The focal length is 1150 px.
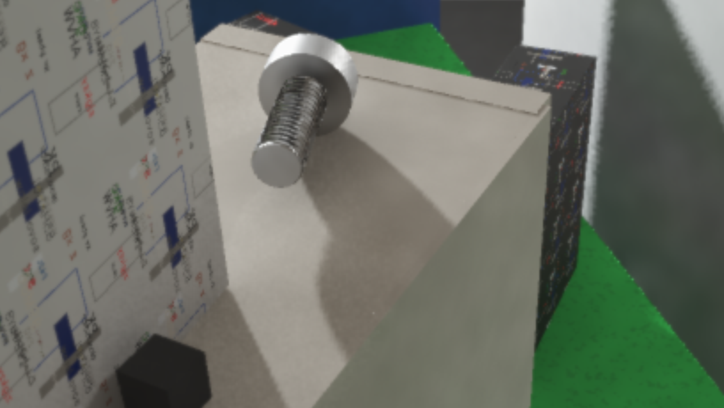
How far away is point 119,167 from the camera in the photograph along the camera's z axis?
12.50 inches

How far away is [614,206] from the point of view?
1270mm

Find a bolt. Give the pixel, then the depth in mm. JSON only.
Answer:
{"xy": [302, 100], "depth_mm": 440}

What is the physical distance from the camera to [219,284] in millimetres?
386

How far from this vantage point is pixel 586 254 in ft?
3.250

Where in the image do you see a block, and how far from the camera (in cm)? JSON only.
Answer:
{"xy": [164, 384], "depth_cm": 32.8}
